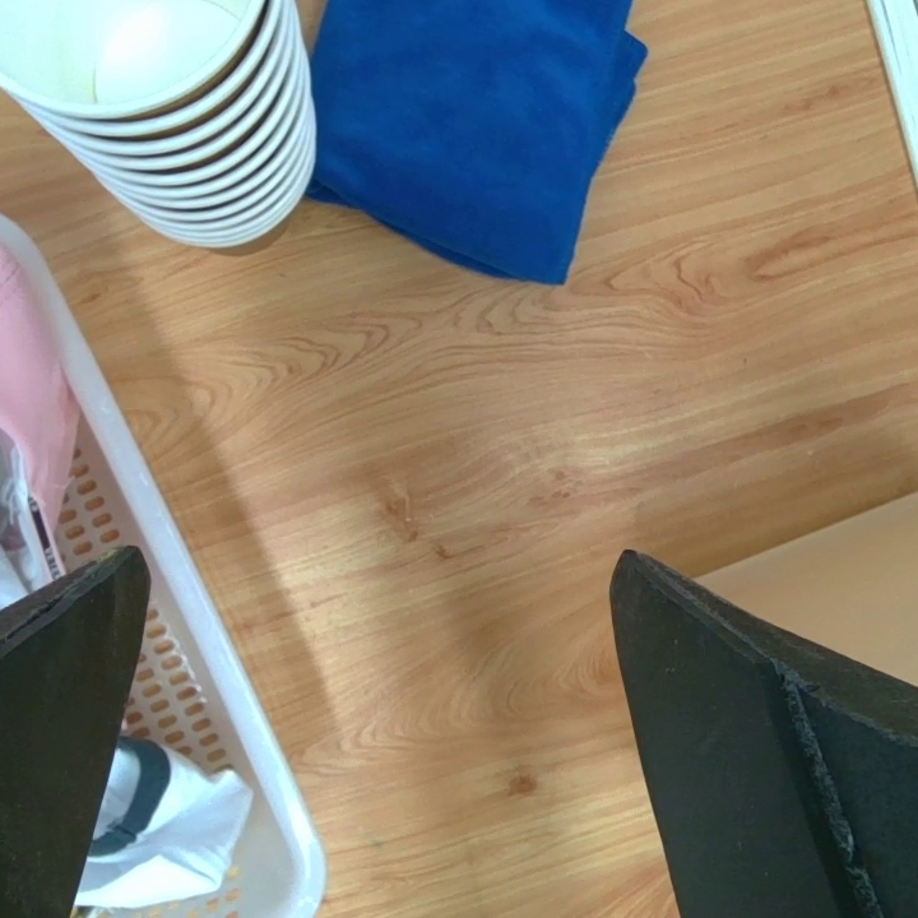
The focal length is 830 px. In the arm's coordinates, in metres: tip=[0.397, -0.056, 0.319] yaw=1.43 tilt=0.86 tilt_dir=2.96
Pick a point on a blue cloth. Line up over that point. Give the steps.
Blue cloth: pixel (476, 91)
Where the gripper would land: (354, 494)
Offset right in the image: about 0.058 m
Offset up in the image: about 0.207 m
Image right, in the arm's axes = (cos(yaw), sin(yaw)) = (cos(1.43), sin(1.43)) = (0.140, 0.990)
Image up, in the arm's axes = (-sin(yaw), cos(yaw)) = (-0.990, 0.140)
Move = offset right * image right + offset up * image up = 0.058 * (0.140, 0.990) + 0.207 * (-0.990, 0.140) = (-0.197, 0.086) m
Goal = tip + move = (0.397, -0.056) + (-0.197, 0.086) = (0.200, 0.030) m
Length of the move = sqrt((-0.197)^2 + 0.086^2) = 0.215 m
Lined up before the move (within 0.02 m)? 0.215 >= 0.02, so no
